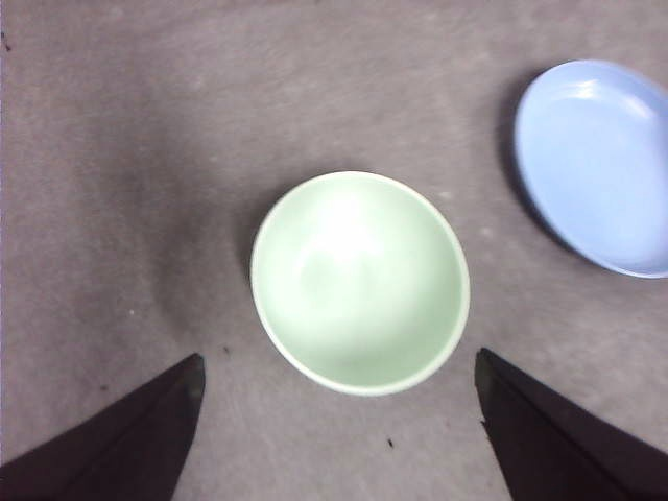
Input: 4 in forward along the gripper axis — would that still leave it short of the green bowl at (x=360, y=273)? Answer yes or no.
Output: yes
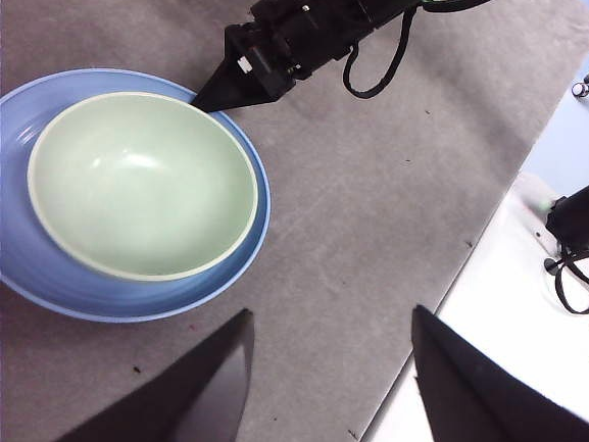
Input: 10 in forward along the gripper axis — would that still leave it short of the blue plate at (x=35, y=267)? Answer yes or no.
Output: no
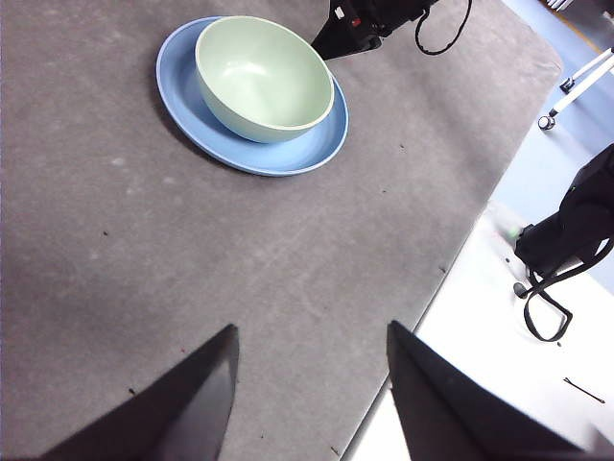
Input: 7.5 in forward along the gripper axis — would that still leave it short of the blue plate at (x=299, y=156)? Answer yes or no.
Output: yes
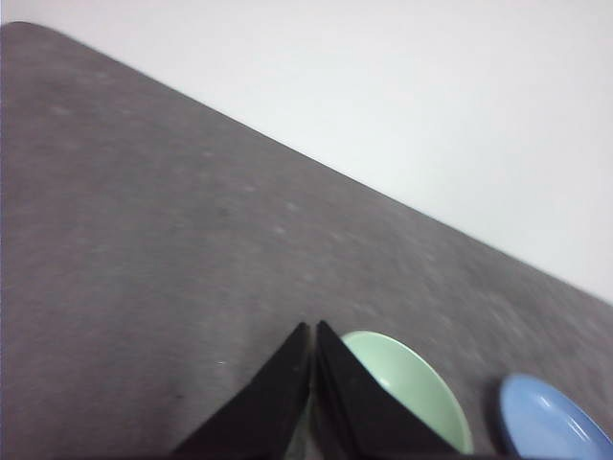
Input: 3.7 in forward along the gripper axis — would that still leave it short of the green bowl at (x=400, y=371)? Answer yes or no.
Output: yes
